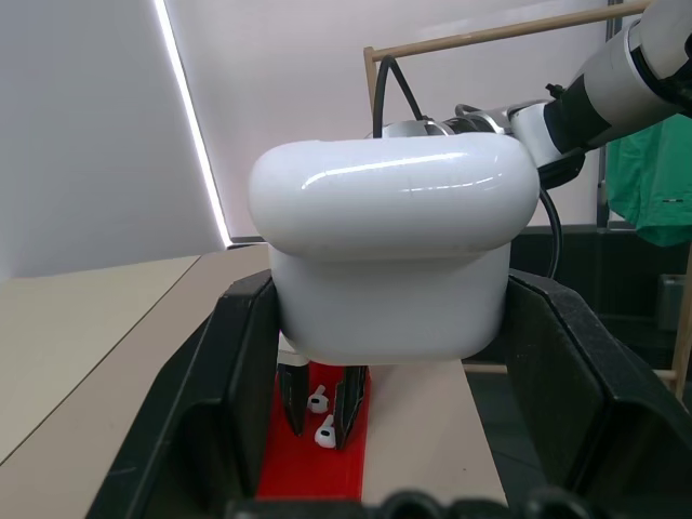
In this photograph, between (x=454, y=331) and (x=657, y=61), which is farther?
(x=657, y=61)

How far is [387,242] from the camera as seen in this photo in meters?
0.074

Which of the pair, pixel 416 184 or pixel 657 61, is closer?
pixel 416 184

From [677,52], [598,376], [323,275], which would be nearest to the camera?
[598,376]

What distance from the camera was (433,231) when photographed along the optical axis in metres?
0.073

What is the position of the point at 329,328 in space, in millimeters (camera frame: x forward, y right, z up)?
(91, -4, -14)

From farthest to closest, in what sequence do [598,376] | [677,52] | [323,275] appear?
[677,52] → [323,275] → [598,376]

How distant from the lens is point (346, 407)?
0.291m

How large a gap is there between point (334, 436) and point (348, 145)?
0.262m

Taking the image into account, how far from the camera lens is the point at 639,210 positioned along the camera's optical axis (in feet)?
2.842

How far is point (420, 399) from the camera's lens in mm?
331

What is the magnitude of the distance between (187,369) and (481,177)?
5.7cm

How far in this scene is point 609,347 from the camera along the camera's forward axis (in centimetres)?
6.4

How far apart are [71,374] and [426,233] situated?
0.514 m

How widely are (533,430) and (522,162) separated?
0.048 metres

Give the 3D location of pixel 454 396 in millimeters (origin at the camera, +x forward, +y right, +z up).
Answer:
(329, 83, -106)

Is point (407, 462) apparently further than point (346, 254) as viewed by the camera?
Yes

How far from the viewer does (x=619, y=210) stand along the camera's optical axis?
90.5 cm

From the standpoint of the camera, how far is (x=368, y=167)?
0.239 ft

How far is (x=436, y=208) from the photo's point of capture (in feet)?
0.234

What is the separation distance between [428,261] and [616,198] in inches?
39.02

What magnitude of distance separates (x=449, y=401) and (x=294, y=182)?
29.2cm

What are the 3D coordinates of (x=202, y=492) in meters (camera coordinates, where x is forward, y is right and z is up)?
(0.067, -0.023, -0.037)
